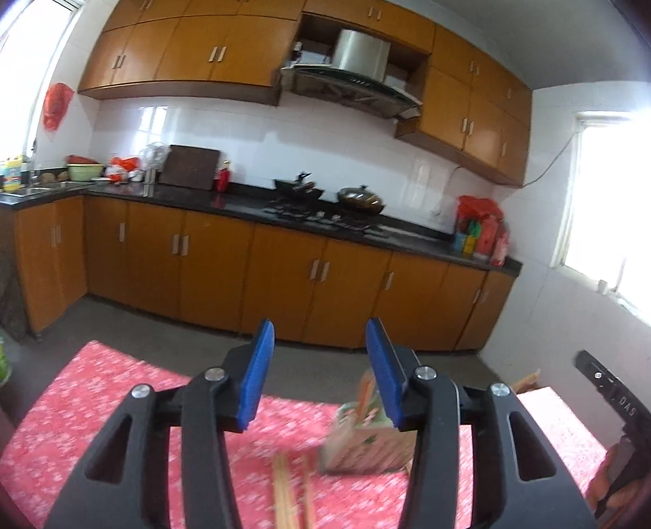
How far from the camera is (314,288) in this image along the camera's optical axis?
143.0 centimetres

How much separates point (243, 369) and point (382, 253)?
1389mm

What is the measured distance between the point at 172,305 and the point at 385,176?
173.4 centimetres

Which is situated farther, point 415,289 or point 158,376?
point 415,289

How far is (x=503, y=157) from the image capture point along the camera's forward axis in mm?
1553

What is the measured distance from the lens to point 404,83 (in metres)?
1.63

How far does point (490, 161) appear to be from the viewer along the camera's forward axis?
155.1 cm

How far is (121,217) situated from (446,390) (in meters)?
1.63

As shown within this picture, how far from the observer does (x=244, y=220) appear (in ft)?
4.11

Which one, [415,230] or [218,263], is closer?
[218,263]

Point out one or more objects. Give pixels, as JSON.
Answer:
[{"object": "red tablecloth", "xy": [91, 408]}]

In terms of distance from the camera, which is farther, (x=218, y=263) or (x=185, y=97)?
(x=185, y=97)

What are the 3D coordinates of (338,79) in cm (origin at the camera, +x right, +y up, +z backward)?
(8.0, 105.4, -119.7)

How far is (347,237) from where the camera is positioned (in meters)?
1.36

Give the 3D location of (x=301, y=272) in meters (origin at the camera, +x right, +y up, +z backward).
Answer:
(-0.128, -0.042, -1.387)

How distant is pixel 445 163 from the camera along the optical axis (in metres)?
1.89

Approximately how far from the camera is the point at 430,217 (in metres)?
2.02

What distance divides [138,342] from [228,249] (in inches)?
30.07
